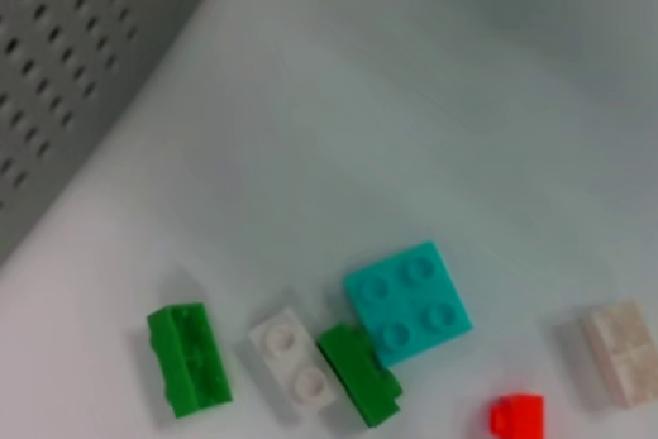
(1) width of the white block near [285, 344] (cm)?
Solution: Best guess: 1.5 cm.
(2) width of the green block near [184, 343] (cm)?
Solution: Best guess: 1.6 cm.
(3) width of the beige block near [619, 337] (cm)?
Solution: Best guess: 1.8 cm.
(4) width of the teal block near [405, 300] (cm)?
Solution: Best guess: 3.1 cm.
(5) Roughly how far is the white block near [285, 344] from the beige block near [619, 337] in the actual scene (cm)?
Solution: approx 10.2 cm
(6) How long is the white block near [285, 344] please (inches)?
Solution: I'd put the white block near [285, 344] at 1.2 in.
